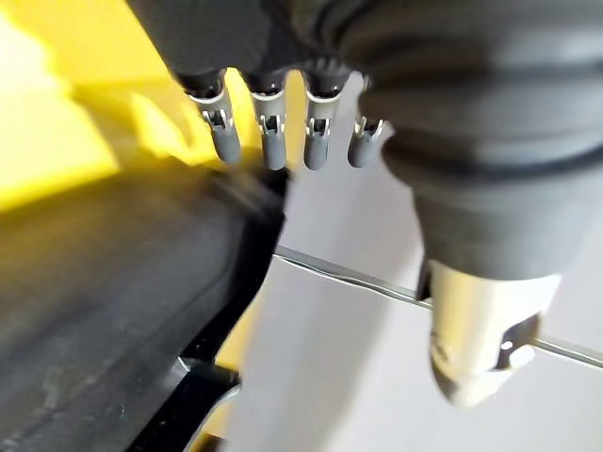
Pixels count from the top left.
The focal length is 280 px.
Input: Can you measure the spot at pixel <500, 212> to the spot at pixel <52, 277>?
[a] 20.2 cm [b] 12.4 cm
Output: [b] 12.4 cm
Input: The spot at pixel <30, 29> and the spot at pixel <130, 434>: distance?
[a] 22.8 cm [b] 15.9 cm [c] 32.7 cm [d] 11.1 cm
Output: [b] 15.9 cm
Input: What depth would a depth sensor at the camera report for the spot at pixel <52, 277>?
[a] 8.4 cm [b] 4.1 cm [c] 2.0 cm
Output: [a] 8.4 cm
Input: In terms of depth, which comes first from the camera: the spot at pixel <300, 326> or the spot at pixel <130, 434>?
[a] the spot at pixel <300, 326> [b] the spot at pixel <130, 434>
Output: [b] the spot at pixel <130, 434>
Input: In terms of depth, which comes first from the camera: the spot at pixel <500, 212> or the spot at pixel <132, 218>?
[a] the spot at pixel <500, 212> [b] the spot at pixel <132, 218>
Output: [a] the spot at pixel <500, 212>
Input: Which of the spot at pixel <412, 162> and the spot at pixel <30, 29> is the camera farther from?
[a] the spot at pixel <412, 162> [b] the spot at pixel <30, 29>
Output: [b] the spot at pixel <30, 29>
